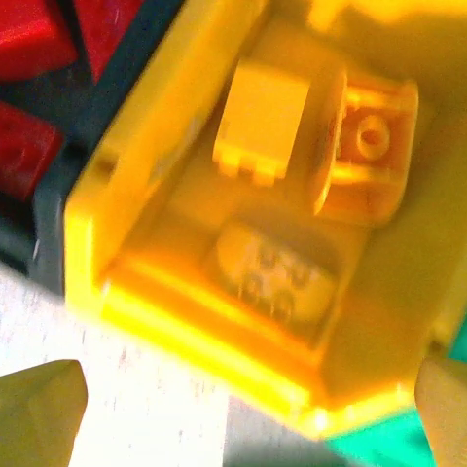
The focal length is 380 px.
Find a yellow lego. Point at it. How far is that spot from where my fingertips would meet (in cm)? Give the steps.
Where the fingertips would meet: pixel (250, 378), depth: about 9.3 cm
Yellow lego: pixel (266, 102), depth: about 15.9 cm
Forward = object depth - fingertip depth = 15.9 - 9.3 = 6.6 cm
Right of the fingertips: about 0.8 cm
Down from the fingertips: about -9.1 cm
Straight-line distance = sqrt(forward^2 + right^2 + down^2) = sqrt(6.6^2 + 0.8^2 + (-9.1)^2) = 11.3 cm
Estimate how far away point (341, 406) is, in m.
0.138
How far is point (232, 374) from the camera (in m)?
0.153
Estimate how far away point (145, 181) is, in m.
0.135
